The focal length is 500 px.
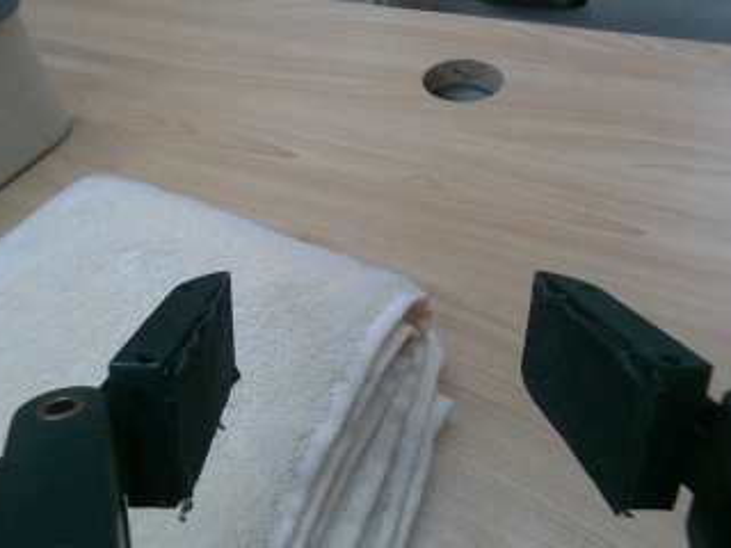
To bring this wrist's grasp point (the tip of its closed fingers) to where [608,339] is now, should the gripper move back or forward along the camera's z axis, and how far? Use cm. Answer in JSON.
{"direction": "back", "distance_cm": 3.7}

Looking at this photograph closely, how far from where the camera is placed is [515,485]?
0.522 feet

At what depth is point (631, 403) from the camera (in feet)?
0.228

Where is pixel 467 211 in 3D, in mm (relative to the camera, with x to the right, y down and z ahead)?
(47, -30, 237)

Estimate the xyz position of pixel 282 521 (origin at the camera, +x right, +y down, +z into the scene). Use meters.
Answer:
(-0.021, 0.061, 0.121)

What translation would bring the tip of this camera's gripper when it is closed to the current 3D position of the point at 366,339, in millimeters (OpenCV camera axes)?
(-2, 11, 19)

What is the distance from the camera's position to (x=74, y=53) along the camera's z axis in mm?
377

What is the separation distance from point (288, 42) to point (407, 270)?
0.233 m

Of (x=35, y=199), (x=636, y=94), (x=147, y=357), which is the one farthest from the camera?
(x=636, y=94)

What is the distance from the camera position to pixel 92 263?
0.161 metres

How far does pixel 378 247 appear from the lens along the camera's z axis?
0.226 m

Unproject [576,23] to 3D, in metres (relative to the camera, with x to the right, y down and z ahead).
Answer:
(0.624, -0.743, 1.500)

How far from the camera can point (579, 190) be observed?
0.241m

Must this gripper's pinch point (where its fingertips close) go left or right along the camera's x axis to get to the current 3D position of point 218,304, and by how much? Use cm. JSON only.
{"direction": "left", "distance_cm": 2.8}

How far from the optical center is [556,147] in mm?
263

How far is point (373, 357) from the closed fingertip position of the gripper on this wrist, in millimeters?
23

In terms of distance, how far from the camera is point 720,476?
63mm

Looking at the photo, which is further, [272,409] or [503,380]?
[503,380]

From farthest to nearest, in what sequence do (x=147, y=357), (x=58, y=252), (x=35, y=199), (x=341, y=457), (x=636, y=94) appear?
1. (x=636, y=94)
2. (x=35, y=199)
3. (x=58, y=252)
4. (x=341, y=457)
5. (x=147, y=357)

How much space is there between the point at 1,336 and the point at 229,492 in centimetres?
8.9

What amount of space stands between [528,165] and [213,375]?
0.713ft

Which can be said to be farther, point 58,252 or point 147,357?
point 58,252

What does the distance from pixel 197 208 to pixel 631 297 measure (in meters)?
0.170

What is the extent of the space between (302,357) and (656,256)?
0.162 meters

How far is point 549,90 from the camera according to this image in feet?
0.971

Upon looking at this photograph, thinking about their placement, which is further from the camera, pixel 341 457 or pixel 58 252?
pixel 58 252
